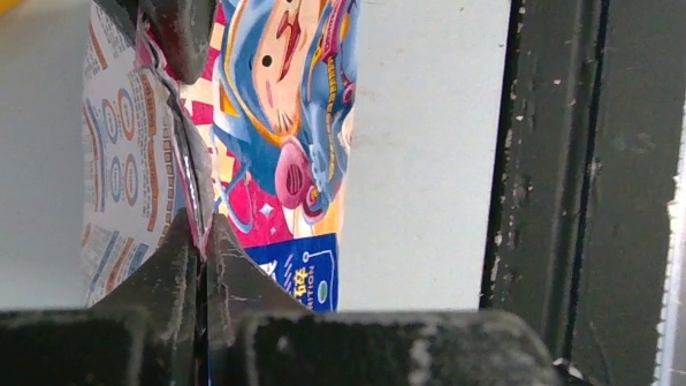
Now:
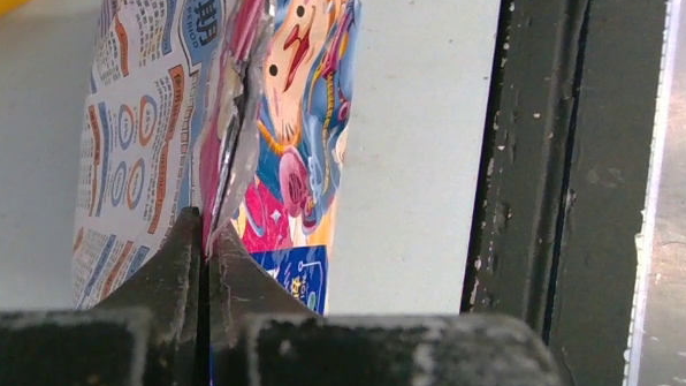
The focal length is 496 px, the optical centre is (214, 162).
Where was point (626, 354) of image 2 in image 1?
[660, 326]
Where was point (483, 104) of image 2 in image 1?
[500, 73]
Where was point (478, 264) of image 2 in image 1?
[498, 240]
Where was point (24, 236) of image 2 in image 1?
[40, 231]
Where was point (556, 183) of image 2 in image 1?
[580, 152]
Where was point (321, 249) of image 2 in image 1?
[330, 237]
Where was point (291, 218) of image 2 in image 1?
[288, 210]
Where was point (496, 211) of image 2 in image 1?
[516, 184]
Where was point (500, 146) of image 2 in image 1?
[518, 117]
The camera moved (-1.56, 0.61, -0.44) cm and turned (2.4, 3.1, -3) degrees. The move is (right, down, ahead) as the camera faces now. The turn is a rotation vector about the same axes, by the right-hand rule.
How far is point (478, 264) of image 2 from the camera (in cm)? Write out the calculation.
Match in image 1: (498, 240)
Lens distortion: small
Without the rotation = (498, 240) rotated by (-2.4, -3.1, 3) degrees = (461, 273)
Parallax in x = 461 − 478 = -17 px
Pixels from centre = 461 − 214 = 247 px
Depth = (focal length × move right − pixels from centre × move ahead) / parallax = (496 × (-1.56) − 247 × (-0.44)) / (-17) = (-773.76 − (-108.68)) / (-17) = -665.08 / (-17) = 39.1 cm
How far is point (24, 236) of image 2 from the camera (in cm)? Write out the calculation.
Match in image 1: (40, 231)
Lens distortion: small
Without the rotation = (40, 231) rotated by (-2.4, -3.1, 3) degrees = (4, 244)
Parallax in x = 4 − 24 = -20 px
Pixels from centre = 4 − 214 = -210 px
Depth = (focal length × move right − pixels from centre × move ahead) / parallax = (496 × (-1.56) − (-210) × (-0.44)) / (-20) = (-773.76 − 92.4) / (-20) = -866.16 / (-20) = 43.3 cm
